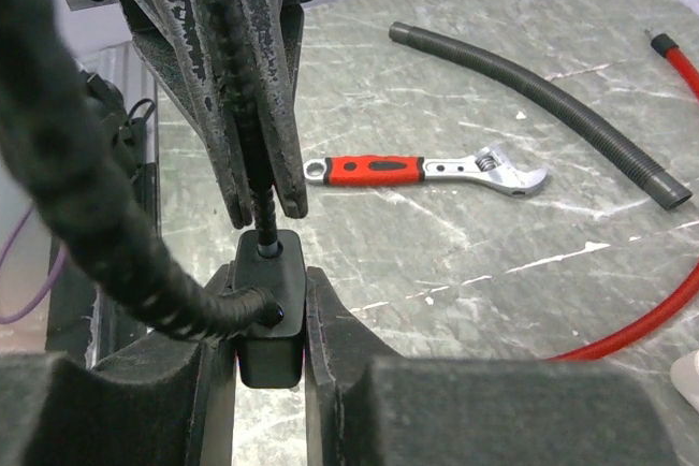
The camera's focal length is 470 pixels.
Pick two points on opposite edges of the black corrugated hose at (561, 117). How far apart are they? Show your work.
Actual size ≈ 36.4 cm
Endpoints: (416, 27), (690, 197)
Apparent size = √((690 − 416)² + (197 − 27)²) = 322 px
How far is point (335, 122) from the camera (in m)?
0.579
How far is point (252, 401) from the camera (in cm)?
40.9
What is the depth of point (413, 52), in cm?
62.9
